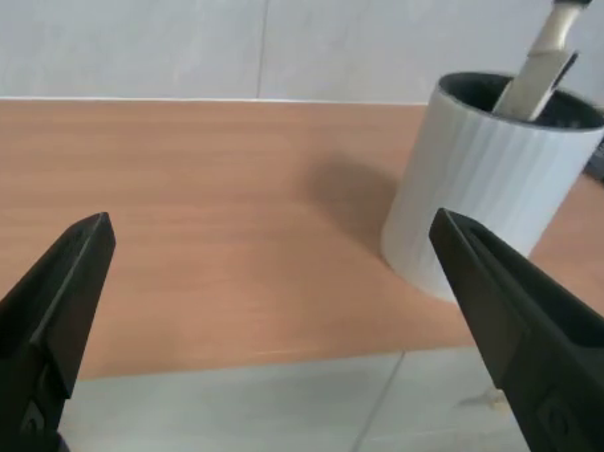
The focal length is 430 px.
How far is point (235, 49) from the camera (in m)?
0.761
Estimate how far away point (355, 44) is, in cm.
78.6
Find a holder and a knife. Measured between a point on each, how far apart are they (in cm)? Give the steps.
Holder: pixel (485, 186), depth: about 35.4 cm
Knife: pixel (536, 73), depth: about 34.4 cm
Offset in the image plane: about 9.8 cm
Depth offset = 35.4 - 34.4 = 1.0 cm
Straight-line distance = sqrt(offset in the image plane^2 + depth offset^2) = sqrt(9.8^2 + 1.0^2) = 9.9 cm
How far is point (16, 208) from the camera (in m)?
0.511
